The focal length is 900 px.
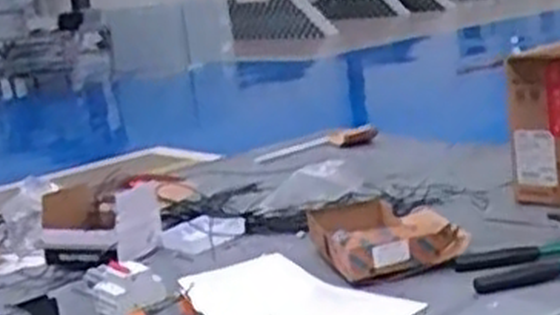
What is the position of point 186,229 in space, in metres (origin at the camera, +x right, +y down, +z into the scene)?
(-0.163, 0.127, 1.586)

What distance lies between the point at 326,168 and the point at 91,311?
1.901 ft

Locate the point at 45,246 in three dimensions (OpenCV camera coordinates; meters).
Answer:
(-0.395, 0.151, 1.525)

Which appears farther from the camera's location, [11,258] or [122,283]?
[11,258]

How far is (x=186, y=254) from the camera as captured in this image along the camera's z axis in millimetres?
1512

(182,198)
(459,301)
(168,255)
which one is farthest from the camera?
(182,198)

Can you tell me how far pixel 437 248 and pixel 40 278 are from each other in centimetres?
64.7

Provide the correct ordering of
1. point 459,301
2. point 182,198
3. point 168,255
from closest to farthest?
1. point 459,301
2. point 168,255
3. point 182,198

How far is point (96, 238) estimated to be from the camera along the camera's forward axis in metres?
1.475

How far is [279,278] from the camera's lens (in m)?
1.282

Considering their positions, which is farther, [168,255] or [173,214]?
[173,214]

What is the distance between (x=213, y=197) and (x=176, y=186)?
16.8 cm

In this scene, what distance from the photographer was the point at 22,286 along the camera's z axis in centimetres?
140.7

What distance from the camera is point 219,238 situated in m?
1.570

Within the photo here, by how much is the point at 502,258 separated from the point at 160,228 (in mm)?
593

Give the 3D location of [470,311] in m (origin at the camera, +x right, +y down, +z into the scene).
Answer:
(0.250, 0.202, 1.182)

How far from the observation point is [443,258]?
4.394ft

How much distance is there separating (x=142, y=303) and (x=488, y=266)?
1.622 ft

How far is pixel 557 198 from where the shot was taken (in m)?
1.571

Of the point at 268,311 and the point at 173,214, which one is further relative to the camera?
the point at 173,214

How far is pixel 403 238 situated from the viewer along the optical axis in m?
1.301

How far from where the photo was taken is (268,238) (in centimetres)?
158.2

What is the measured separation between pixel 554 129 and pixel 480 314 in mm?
502
